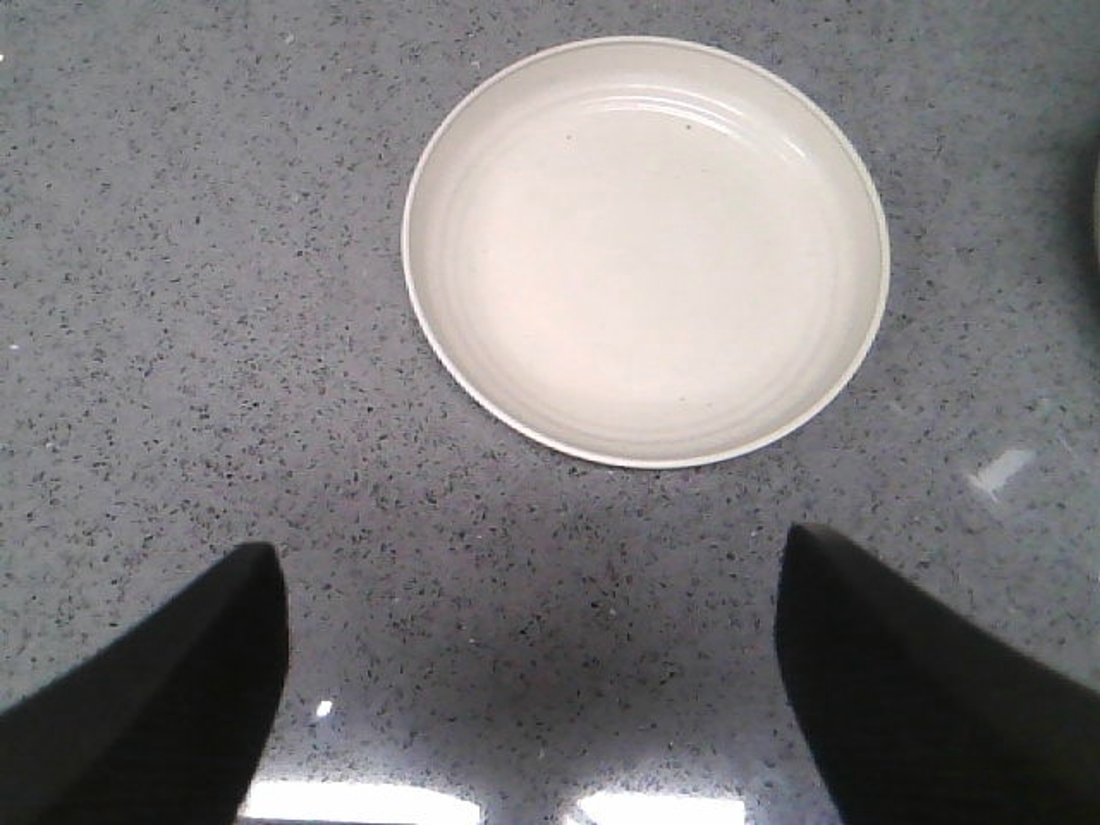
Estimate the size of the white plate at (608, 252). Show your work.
Physical size ≈ 19.3 cm
Endpoints: (403, 252), (887, 252)
Apparent size = 887 − 403 = 484 px
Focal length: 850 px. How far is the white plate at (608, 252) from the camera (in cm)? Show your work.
Depth = focal length × physical size / apparent size = 850 × 19.3 / 484 = 33.9 cm
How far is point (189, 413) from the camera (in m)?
0.346
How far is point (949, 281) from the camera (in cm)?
37.0
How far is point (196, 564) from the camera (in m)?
0.324
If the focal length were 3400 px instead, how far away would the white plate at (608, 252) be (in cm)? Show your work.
Depth = focal length × physical size / apparent size = 3400 × 19.3 / 484 = 135.6 cm
